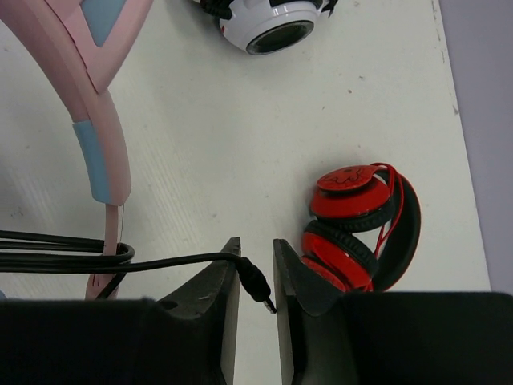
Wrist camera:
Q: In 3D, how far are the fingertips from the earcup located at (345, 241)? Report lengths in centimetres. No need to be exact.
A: My estimate: 19 cm.
